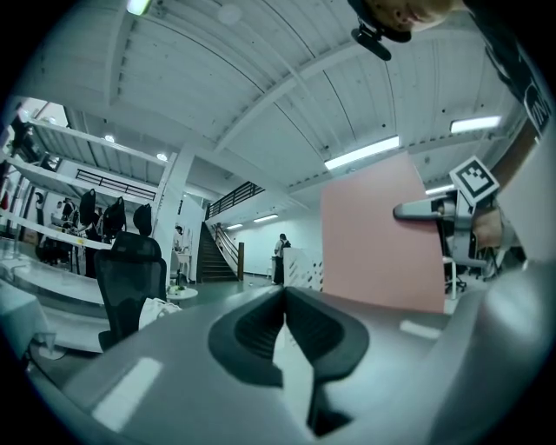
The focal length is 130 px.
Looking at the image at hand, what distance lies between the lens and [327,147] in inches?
79.04

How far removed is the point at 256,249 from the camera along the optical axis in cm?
490.9

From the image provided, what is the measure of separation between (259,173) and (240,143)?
76.4 cm

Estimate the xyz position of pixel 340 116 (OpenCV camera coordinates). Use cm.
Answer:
(83.1, -147.1, 144.9)

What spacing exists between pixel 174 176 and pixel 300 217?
3.50m

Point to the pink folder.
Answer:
(377, 244)

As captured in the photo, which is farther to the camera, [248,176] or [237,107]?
[248,176]

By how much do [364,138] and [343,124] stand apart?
0.49 metres

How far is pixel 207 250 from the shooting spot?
13.617 feet

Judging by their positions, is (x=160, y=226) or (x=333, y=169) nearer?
(x=160, y=226)

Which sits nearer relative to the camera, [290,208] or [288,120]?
[288,120]

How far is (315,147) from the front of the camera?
6.667 ft

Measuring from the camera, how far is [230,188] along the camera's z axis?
529.5 cm

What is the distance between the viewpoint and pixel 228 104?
128.8 cm

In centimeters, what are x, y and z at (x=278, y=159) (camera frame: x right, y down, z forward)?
(-5.5, -119.4, 235.7)

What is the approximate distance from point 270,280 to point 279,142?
378.8 cm

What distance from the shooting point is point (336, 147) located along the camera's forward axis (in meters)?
2.00

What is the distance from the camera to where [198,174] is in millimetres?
4444
